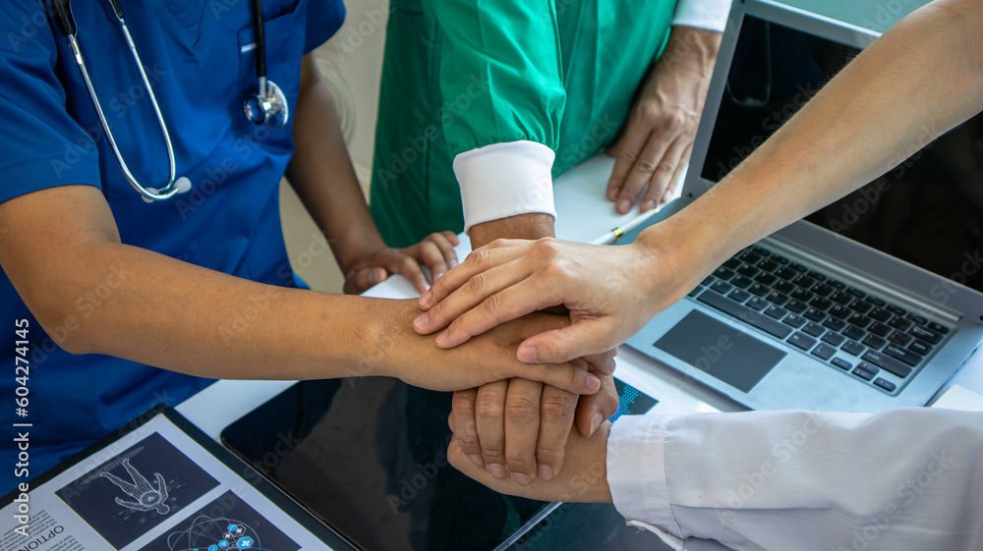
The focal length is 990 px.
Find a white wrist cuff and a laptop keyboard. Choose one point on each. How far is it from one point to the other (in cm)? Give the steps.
White wrist cuff: pixel (505, 181), depth ≈ 96.1 cm
Laptop keyboard: pixel (823, 316), depth ≈ 91.7 cm
Difference across the image ≈ 32.2 cm
Depth difference = 96.1 - 91.7 = 4.4 cm
Straight-line distance = √(difference across the image² + depth difference²) = √(32.2² + 4.4²) = 32.5 cm
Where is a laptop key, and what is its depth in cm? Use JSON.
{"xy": [746, 314], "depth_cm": 92.3}
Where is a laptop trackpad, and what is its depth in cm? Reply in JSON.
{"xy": [720, 351], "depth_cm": 89.2}
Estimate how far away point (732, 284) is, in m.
0.955
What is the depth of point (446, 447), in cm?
82.2
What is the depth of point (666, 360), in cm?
88.9
